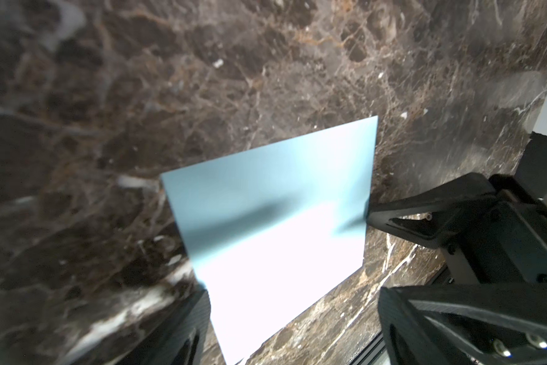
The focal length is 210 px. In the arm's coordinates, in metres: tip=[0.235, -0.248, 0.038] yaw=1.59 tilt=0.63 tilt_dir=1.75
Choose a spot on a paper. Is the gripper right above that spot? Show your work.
Paper: at (270, 206)
Where the gripper would land: (267, 267)
Offset right in the picture ≈ 0.002 m
Offset up in the picture ≈ 0.035 m
Picture right, in the arm's axes = (cos(yaw), sin(yaw)) = (cos(1.59), sin(1.59)) = (-0.019, 1.000)
Picture up, in the arm's axes = (-sin(yaw), cos(yaw)) = (-1.000, -0.019)
Move = offset right * picture right + offset up * picture up = 0.002 * (-0.019, 1.000) + 0.035 * (-1.000, -0.019) = (-0.035, 0.001) m
Target = tip + move = (0.235, -0.248) + (-0.035, 0.001) = (0.200, -0.247) m
Length of the move = sqrt((-0.035)^2 + 0.001^2) = 0.035 m
Lined up (within 0.02 m)? 0.035 >= 0.02, so no
